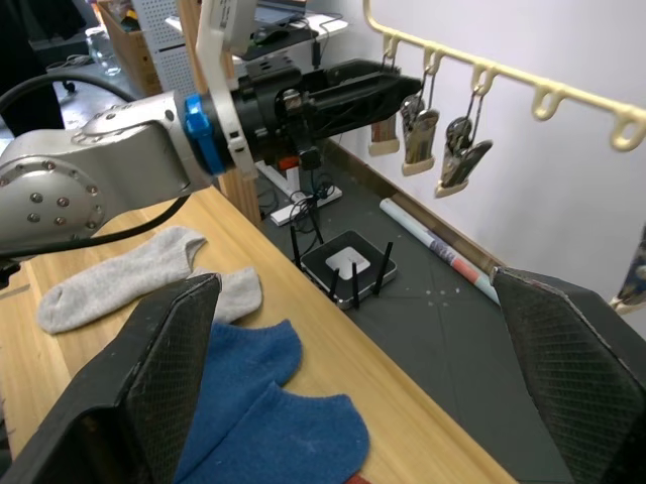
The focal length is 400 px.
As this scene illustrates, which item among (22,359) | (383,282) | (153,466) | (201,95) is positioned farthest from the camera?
(383,282)

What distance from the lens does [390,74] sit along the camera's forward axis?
0.253 meters

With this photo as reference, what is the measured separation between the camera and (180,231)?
49.3 cm

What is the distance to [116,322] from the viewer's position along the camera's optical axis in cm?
41.5

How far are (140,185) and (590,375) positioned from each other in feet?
0.806

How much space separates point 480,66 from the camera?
21.0 cm

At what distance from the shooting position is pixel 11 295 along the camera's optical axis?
1.470 feet

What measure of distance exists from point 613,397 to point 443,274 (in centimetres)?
114.8

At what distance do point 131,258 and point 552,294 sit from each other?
18.96 inches

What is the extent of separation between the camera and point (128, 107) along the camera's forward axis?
237 millimetres

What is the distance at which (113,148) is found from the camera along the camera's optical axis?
0.222m

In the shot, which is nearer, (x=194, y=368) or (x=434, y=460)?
(x=194, y=368)

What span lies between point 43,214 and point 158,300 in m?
0.187

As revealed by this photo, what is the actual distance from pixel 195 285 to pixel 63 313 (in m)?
0.422

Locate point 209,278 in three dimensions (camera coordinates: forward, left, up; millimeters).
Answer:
(98, 29, -10)

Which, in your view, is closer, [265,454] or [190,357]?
[190,357]

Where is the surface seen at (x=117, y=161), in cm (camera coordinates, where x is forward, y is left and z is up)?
(22.8, 12.2, 4.6)

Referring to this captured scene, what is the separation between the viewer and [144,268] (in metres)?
0.456

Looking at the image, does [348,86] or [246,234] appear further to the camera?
[246,234]

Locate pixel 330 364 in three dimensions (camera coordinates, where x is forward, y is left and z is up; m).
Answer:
(0.368, -0.004, -0.116)

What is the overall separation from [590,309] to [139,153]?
0.766ft

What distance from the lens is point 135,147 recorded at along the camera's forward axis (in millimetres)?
227

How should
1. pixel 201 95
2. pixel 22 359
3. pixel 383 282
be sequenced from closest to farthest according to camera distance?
pixel 201 95, pixel 22 359, pixel 383 282
